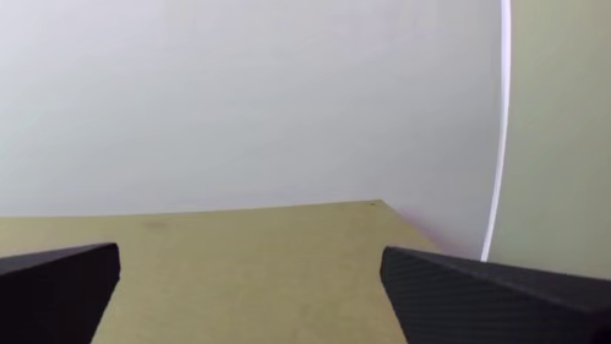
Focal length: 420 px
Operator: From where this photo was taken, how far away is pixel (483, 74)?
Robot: Roughly 65.9 centimetres from the viewpoint.
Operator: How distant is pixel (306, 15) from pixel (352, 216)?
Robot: Close to 28.1 centimetres.
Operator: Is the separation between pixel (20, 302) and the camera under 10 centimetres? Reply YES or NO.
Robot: YES
